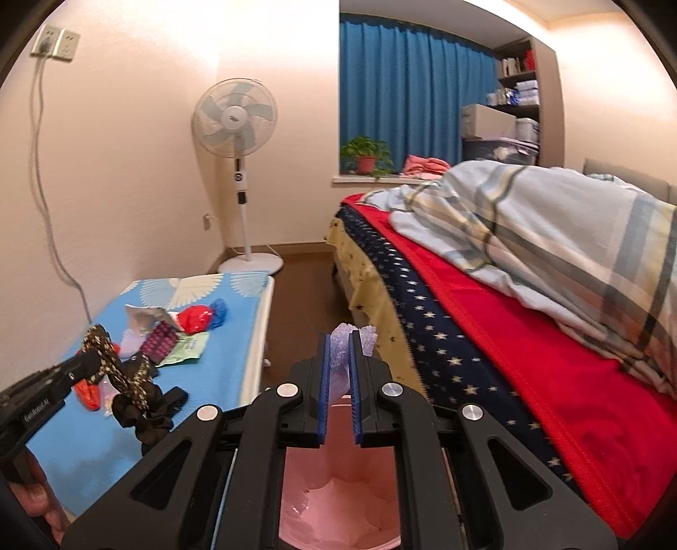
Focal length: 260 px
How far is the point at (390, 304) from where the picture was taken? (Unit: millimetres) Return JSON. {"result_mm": 458}
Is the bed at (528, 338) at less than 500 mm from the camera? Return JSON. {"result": true}
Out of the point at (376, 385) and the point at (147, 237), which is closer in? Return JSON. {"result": "point at (376, 385)"}
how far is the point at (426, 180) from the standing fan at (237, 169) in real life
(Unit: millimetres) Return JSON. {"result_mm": 1219}
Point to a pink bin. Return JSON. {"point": [338, 499]}
